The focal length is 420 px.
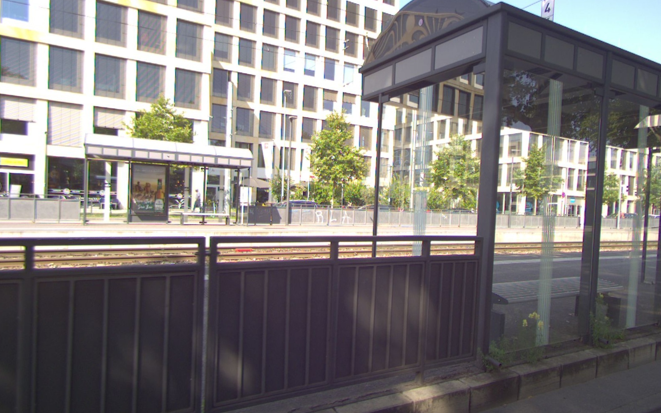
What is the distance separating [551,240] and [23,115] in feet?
110

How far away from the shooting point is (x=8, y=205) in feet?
44.7

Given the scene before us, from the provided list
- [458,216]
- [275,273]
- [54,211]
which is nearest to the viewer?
[275,273]

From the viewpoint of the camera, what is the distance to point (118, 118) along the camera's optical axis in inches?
996

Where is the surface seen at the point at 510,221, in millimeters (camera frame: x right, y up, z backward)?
(11200, -887, -26078)

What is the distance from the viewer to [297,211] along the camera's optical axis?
1888cm

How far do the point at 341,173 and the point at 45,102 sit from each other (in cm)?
2140

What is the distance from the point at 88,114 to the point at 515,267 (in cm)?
3149

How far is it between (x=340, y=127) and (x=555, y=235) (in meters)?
17.7

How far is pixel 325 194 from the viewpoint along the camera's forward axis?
132ft

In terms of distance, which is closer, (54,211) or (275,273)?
(275,273)

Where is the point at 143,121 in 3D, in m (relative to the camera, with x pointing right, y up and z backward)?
(-11.33, 4.93, -25.07)

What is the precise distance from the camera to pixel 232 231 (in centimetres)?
1297

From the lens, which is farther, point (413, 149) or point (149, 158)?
point (149, 158)

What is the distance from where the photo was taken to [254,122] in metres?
47.4

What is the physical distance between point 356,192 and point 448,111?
43053 mm

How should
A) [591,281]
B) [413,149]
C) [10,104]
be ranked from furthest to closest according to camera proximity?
[10,104] → [591,281] → [413,149]

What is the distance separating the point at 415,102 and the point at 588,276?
547 cm

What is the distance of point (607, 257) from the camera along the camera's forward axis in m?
9.70

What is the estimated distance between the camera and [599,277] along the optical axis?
7100mm

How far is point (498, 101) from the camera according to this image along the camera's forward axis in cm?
296

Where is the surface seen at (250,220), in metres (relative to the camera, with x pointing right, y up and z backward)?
(-3.44, -0.57, -17.77)
